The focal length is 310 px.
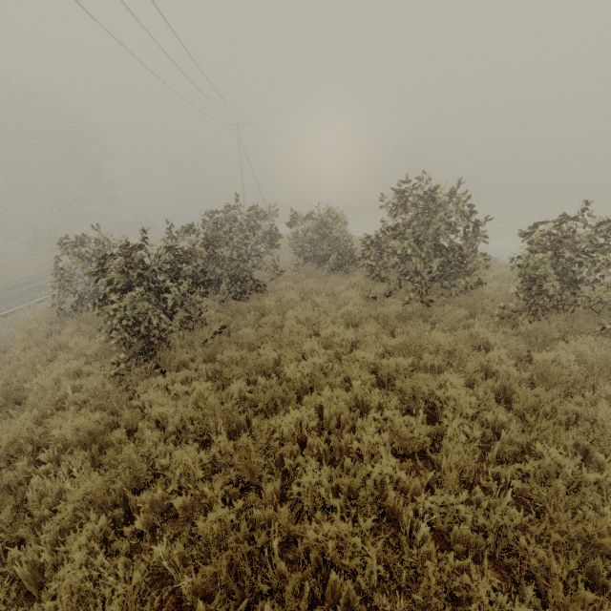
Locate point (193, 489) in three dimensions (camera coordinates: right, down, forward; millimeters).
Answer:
(-1396, 2286, 3801)

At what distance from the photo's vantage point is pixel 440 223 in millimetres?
8102

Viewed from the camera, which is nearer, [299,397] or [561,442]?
[561,442]

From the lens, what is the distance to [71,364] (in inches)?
284

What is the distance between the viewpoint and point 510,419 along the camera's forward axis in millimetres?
4613

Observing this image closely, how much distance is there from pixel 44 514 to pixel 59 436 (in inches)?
47.1

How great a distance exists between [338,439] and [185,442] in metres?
2.49

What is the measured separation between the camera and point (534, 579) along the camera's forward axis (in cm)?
276

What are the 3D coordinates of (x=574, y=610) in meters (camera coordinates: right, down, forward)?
(2.15, 2.45, 2.45)

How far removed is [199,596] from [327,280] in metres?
10.5

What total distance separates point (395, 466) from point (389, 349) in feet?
10.8

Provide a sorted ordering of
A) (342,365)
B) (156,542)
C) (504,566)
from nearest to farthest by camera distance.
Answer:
(504,566) → (156,542) → (342,365)

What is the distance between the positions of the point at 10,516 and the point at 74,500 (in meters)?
0.80

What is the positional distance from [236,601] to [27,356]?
814 cm

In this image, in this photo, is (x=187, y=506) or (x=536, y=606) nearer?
(x=536, y=606)

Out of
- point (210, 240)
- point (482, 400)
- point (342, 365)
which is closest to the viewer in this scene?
point (482, 400)

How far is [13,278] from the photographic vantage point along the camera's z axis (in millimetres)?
20172

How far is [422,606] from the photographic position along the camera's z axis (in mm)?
2643

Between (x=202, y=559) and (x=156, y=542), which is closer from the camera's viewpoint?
(x=202, y=559)

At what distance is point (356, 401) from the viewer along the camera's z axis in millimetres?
5457

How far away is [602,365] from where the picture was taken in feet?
17.2
